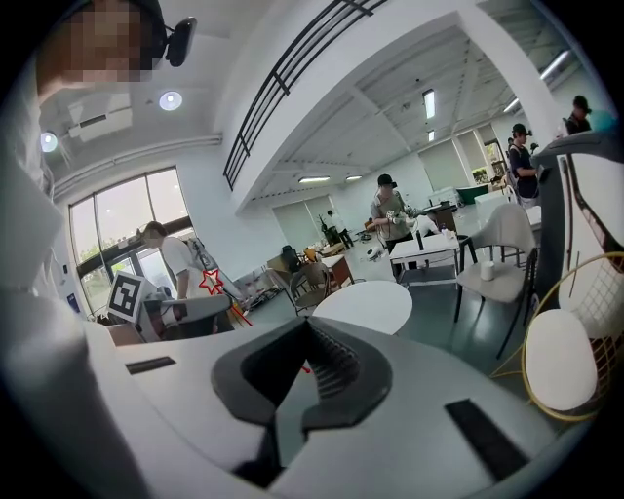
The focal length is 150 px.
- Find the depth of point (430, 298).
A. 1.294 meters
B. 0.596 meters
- A
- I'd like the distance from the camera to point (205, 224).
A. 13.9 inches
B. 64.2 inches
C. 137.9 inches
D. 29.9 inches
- C
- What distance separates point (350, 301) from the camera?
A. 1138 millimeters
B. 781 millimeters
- B
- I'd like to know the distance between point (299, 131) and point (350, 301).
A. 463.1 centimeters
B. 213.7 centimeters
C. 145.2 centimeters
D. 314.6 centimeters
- B
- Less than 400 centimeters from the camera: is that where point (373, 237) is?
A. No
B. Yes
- A
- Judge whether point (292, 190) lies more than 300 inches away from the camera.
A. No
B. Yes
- A
